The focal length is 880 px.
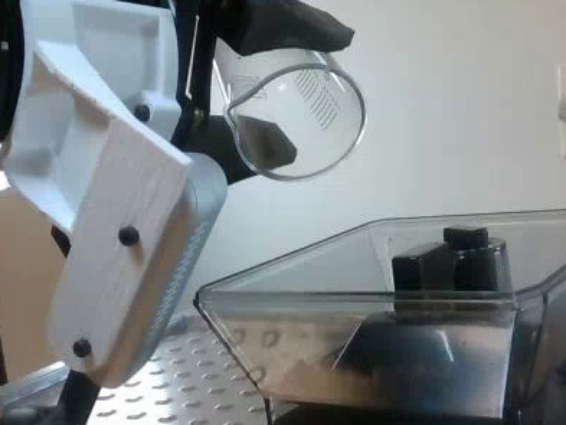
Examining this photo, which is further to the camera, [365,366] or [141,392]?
[141,392]

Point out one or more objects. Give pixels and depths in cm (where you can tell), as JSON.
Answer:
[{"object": "bean hopper", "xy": [439, 309], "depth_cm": 28.0}, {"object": "measuring glass", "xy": [303, 107]}]

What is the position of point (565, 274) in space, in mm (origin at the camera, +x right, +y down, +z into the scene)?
(93, 20, 289)

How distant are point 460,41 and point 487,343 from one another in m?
0.89

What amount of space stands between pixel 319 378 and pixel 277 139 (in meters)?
0.10

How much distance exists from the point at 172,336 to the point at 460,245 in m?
0.20

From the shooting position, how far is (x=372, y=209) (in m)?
1.21

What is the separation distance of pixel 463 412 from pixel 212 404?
12.5 cm

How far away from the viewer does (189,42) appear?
0.994ft

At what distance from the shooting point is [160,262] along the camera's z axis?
0.25 m

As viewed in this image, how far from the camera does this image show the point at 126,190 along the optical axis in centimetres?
25.2

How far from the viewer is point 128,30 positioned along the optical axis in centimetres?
28.6

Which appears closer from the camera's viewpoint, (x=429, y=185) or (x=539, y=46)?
(x=539, y=46)

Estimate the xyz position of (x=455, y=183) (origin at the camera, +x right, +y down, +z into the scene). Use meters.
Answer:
(0.224, -0.037, 1.140)

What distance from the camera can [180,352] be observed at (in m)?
0.47

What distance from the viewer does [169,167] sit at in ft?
0.80

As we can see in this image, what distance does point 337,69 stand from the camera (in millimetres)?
353

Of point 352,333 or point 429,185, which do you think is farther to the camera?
point 429,185
